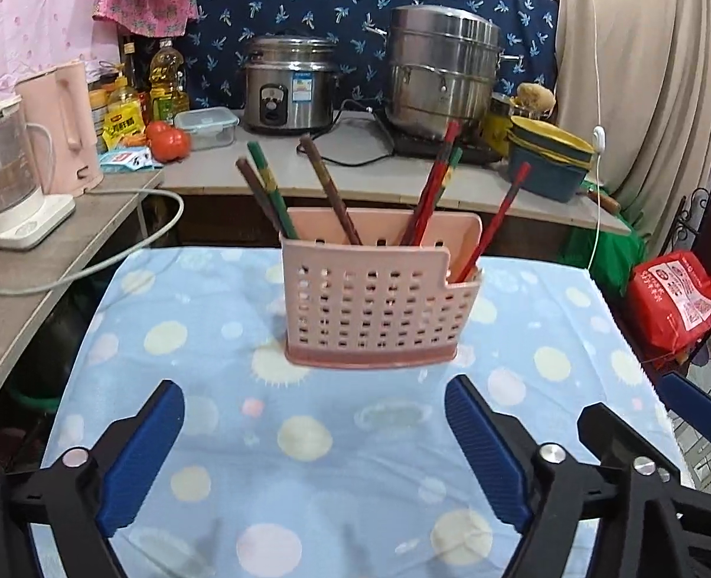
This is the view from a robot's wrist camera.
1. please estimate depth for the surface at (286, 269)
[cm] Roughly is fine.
30
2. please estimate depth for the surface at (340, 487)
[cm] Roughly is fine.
27
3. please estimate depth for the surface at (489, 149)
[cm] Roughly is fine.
82
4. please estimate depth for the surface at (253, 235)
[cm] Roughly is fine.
80
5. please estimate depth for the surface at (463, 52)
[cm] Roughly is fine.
65
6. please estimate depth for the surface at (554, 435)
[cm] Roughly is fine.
31
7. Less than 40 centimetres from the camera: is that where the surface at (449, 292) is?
Yep
